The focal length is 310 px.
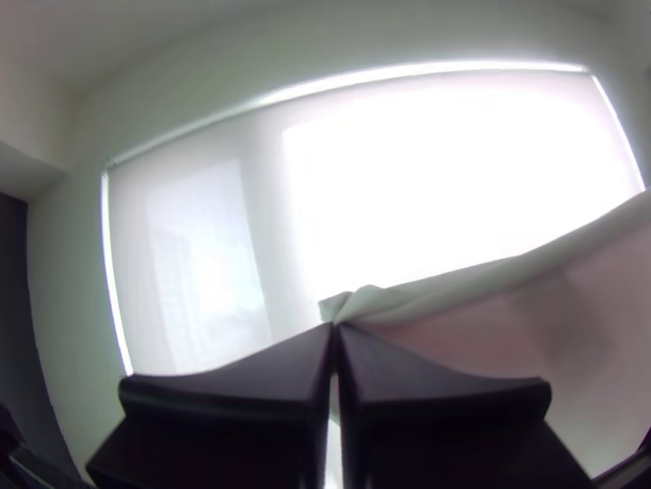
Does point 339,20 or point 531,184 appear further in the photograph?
point 339,20

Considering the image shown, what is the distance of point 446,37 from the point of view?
78.4cm

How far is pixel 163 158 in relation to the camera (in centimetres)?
88.1

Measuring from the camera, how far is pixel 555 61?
2.382ft

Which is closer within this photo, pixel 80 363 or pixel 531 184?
pixel 531 184

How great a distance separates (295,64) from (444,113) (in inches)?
18.34

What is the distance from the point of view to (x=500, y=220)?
0.719 metres

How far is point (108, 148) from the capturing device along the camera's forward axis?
914 millimetres

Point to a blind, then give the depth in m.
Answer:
[454, 172], 0.746 m

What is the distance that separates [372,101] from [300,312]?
1.959 ft

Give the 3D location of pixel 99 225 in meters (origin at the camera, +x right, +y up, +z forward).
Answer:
(-0.796, 0.069, 0.885)

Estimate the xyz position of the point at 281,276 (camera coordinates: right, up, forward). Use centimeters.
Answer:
(-11.1, -8.1, 77.9)

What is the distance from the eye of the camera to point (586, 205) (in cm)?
68.8

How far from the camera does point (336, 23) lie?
2.738 ft

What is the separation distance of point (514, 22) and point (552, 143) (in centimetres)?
50.8

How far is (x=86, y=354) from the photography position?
83.9 centimetres

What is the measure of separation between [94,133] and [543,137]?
1.581 meters
